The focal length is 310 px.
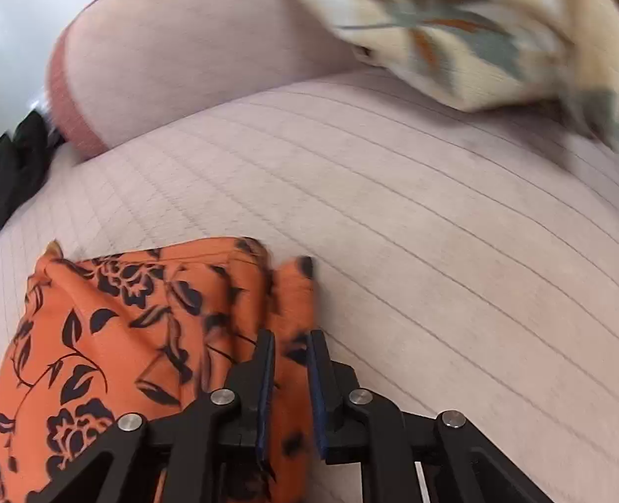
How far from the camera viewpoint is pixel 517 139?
7.29 inches

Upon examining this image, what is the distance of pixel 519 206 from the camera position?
0.16m

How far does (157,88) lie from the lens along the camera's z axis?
28.9 centimetres

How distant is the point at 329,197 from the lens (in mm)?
200

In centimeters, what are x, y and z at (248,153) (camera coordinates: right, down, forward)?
(-5.0, -8.2, 24.2)

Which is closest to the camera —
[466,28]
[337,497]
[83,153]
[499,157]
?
[337,497]

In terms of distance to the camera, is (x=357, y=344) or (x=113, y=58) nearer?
(x=357, y=344)

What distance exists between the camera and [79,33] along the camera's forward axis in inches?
9.27

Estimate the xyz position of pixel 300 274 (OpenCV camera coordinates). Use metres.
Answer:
(-0.005, 0.012, 0.160)

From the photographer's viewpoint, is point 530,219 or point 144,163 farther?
point 144,163

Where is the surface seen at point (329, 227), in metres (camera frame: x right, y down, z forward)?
(0.012, -0.015, 0.189)

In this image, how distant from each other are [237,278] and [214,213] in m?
0.08

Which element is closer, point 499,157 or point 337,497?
point 337,497

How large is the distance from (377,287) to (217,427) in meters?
0.12

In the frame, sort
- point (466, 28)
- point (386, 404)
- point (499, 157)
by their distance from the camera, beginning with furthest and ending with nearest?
point (499, 157)
point (466, 28)
point (386, 404)

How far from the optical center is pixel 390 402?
0.08m

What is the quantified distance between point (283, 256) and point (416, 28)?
18.1 centimetres

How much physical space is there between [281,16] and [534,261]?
303 millimetres

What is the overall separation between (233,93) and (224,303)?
0.862 feet

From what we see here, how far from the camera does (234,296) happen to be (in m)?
0.15

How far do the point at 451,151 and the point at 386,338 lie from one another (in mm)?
139

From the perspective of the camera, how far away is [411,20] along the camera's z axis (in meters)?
0.16

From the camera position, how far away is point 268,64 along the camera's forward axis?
28.1 cm
